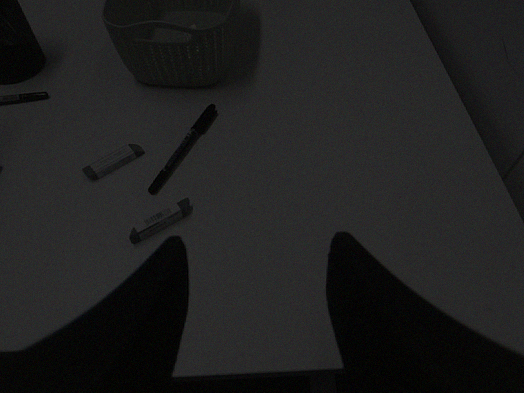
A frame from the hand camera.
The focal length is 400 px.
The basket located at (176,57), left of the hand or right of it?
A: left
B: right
A
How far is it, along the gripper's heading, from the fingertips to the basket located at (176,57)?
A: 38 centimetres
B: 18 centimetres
A
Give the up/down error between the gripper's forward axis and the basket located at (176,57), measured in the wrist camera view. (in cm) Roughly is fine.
Up 1 centimetre
